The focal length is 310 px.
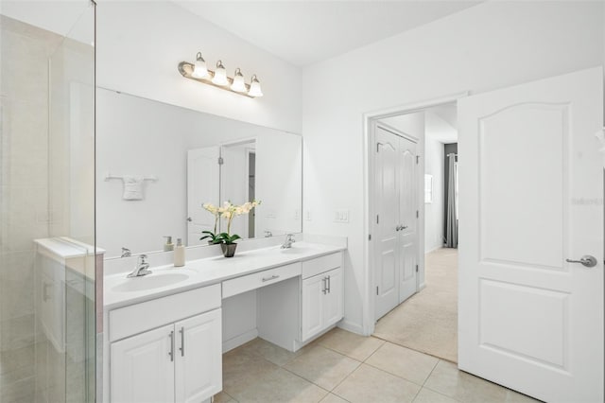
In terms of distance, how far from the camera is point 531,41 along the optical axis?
1.93 m

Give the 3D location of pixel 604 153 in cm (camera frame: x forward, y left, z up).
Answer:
(78, -77, 12)

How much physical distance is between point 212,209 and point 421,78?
1.92 metres

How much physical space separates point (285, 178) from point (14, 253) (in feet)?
6.64

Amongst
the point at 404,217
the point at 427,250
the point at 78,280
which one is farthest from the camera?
the point at 427,250

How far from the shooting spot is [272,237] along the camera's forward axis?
9.38 feet

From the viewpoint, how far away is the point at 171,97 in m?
2.12

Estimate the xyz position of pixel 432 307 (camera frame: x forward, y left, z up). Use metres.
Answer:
(3.36, -1.43, -1.17)

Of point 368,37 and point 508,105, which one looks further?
point 368,37

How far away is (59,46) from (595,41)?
2.85 metres

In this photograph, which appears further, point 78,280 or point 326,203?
point 326,203

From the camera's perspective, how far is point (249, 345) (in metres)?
2.56

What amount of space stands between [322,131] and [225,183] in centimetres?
113

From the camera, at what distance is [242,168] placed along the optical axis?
2.58 meters

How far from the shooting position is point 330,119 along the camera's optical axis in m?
2.96

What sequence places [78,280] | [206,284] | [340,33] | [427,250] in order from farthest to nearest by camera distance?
1. [427,250]
2. [340,33]
3. [206,284]
4. [78,280]

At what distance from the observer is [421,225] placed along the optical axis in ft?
13.2

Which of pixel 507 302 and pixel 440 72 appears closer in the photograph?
pixel 507 302

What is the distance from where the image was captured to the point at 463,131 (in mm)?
2098

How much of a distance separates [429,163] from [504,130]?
5.01 metres

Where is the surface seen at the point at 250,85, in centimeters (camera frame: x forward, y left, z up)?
(258, 43, 98)

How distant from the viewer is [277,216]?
2.91 meters

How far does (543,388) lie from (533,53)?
2039mm
